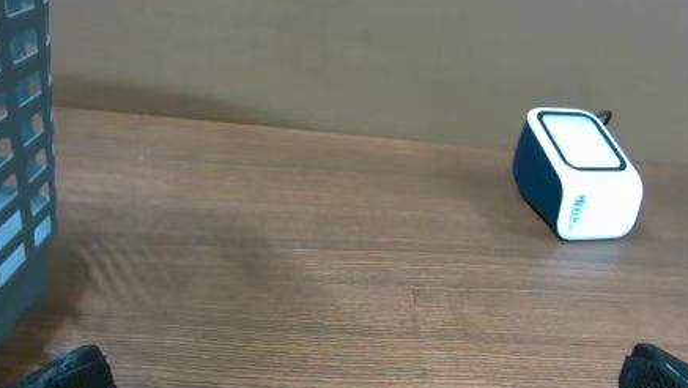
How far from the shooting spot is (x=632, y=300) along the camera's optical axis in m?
0.403

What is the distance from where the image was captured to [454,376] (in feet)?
1.047

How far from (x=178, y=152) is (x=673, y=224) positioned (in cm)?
52.5

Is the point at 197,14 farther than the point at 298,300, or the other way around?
the point at 197,14

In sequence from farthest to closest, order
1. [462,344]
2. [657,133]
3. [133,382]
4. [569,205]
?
1. [657,133]
2. [569,205]
3. [462,344]
4. [133,382]

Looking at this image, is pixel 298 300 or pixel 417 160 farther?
pixel 417 160

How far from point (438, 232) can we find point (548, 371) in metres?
0.162

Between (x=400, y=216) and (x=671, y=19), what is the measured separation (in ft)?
1.298

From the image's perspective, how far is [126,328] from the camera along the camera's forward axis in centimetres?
32.6

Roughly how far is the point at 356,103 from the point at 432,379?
0.375m

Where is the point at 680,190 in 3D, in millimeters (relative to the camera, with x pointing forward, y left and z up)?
(597, -410, 5)

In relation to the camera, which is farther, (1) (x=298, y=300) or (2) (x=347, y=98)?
(2) (x=347, y=98)

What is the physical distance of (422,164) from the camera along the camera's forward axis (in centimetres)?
57.8

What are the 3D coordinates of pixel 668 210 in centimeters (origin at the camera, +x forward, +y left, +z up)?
(54.5, -35.9, -1.8)

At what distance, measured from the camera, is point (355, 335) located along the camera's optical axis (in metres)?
0.341

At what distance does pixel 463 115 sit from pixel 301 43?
213 mm

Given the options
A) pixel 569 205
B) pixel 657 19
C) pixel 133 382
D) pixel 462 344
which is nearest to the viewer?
pixel 133 382

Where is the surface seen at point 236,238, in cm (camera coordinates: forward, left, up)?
(42.0, 8.6, -3.6)

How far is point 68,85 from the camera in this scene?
60.1 centimetres

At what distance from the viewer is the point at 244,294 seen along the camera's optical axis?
1.198 feet

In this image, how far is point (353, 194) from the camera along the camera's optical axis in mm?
501

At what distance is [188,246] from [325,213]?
0.406 feet

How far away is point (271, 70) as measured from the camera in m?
0.592
